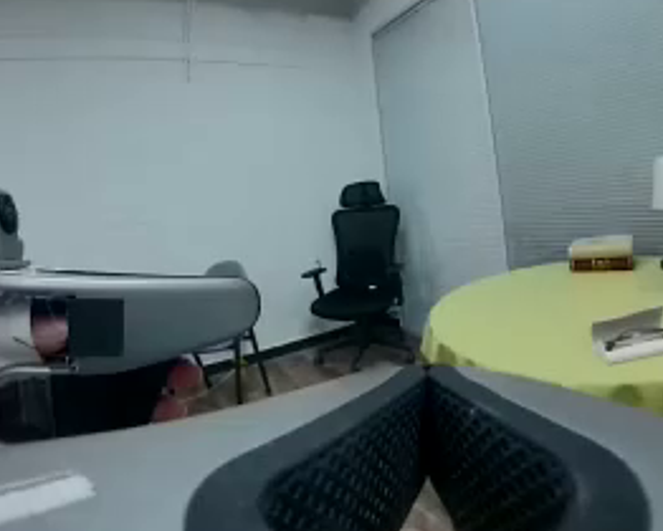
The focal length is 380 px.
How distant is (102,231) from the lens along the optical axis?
7.741 ft

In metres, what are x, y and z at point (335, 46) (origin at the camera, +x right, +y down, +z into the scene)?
(-0.035, -1.706, 2.719)

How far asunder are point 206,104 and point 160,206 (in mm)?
734

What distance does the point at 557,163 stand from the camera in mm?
1511

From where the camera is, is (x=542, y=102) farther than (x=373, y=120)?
No

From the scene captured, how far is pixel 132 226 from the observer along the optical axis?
2428 mm

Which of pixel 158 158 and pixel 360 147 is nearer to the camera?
pixel 158 158

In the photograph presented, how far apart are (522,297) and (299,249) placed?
194.1cm

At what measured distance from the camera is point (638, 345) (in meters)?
0.572

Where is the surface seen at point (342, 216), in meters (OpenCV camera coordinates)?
(0.076, -0.347, 2.747)

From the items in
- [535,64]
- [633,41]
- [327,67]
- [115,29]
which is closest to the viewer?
[633,41]

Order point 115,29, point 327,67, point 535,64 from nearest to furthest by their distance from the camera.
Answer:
1. point 535,64
2. point 115,29
3. point 327,67

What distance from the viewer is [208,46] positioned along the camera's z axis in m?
2.424

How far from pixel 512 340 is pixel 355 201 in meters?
2.042

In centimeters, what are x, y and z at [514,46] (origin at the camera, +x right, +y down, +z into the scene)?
(89.4, -108.5, 154.1)

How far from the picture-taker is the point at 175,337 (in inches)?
6.04

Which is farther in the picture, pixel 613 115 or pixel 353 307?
pixel 353 307

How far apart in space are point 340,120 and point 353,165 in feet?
1.204

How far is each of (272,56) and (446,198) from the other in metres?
1.657

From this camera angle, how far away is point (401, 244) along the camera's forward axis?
2.846 meters

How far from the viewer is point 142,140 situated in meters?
2.379

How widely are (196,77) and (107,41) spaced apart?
0.643m

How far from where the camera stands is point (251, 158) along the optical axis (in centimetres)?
263.5
